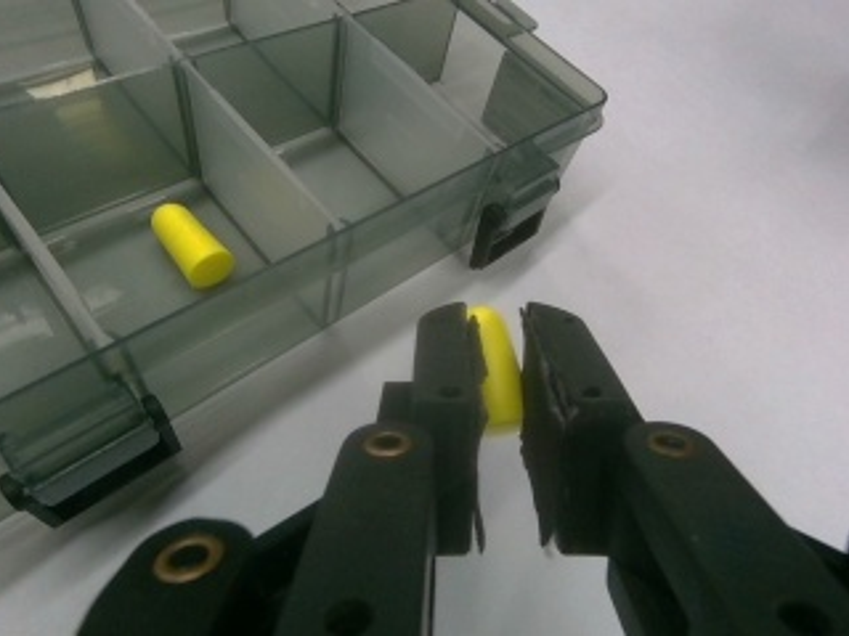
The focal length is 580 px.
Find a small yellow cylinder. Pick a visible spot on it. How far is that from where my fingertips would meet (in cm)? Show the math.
Where the fingertips would meet: pixel (490, 356), depth ~ 11.4 cm
Small yellow cylinder: pixel (200, 255), depth ~ 14.1 cm
Forward = object depth - fingertip depth = 14.1 - 11.4 = 2.7 cm
Right of the fingertips ~ -6.9 cm
Down from the fingertips ~ -2.3 cm
Distance = sqrt(forward**2 + right**2 + down**2) = sqrt(2.7**2 + (-6.9)**2 + (-2.3)**2) = 7.8 cm
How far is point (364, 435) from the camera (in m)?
0.072
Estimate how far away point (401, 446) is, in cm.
7.1
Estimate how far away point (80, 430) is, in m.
0.094
